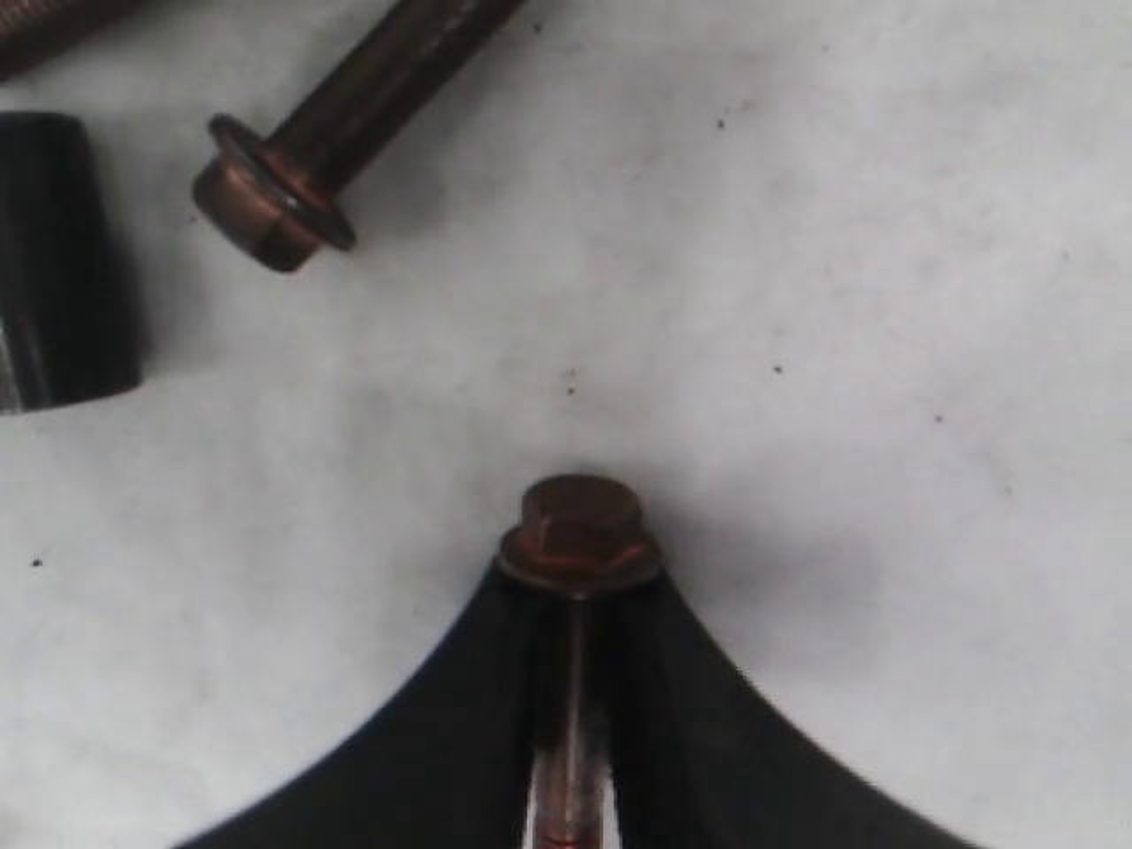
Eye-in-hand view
- Which side of centre would the coppery bolt at (38, 27) appear on in a copy of this photo wrongly mirrored left-to-right twice, right or left?
(A) left
(B) right
- (A) left
- With the photo rotated by two full turns, is the coppery bolt at (38, 27) to the left or right of the rusty bolt at (584, 543)?
(A) right
(B) left
- (B) left
